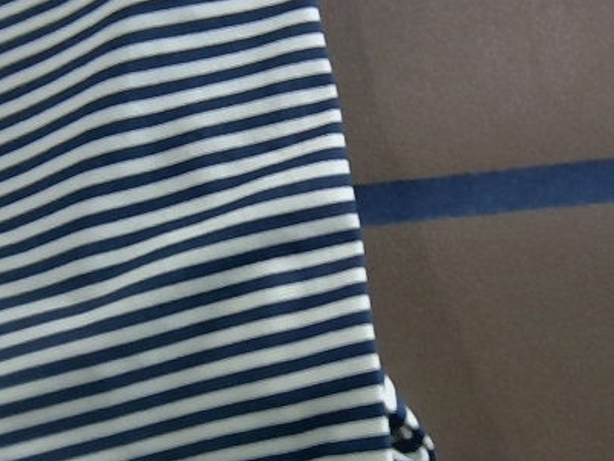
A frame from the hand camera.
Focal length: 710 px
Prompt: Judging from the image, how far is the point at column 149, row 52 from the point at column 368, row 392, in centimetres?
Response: 9.6

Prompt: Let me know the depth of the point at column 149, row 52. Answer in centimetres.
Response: 17.6

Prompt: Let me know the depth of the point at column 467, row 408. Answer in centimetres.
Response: 15.8

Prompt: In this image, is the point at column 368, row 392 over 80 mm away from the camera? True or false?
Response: True

